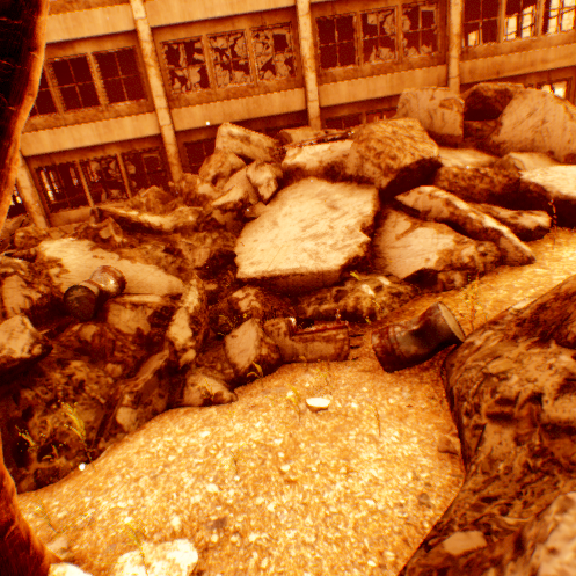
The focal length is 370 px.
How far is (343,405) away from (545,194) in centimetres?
518

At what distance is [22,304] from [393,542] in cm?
575

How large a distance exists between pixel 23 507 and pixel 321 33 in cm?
1921

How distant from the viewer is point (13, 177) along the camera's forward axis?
1855mm

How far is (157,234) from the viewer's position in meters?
7.61

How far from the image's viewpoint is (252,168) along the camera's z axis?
971 centimetres

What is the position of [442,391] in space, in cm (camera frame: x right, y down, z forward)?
(155, 105, 388)

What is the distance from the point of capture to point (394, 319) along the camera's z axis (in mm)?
5555

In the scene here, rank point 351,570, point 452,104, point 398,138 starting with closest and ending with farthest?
point 351,570
point 398,138
point 452,104

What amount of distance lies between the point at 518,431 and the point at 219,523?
223 centimetres

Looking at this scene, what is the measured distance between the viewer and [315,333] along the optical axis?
5.12 m

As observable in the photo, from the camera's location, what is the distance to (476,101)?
1027 cm

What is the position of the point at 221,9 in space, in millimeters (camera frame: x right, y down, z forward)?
(-2067, -8601, 11258)

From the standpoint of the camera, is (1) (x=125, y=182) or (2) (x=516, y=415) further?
(1) (x=125, y=182)

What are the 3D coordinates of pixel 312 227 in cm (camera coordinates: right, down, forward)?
(44, -114, 702)

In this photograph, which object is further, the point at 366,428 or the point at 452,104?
the point at 452,104

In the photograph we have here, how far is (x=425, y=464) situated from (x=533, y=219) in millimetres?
4700

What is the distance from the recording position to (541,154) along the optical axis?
28.3 feet

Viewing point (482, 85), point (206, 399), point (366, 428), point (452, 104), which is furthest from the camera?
point (482, 85)

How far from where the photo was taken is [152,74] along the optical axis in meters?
11.5

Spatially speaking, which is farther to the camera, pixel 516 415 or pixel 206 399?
pixel 206 399

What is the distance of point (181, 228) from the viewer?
768cm

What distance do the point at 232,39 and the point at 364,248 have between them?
13.5 metres
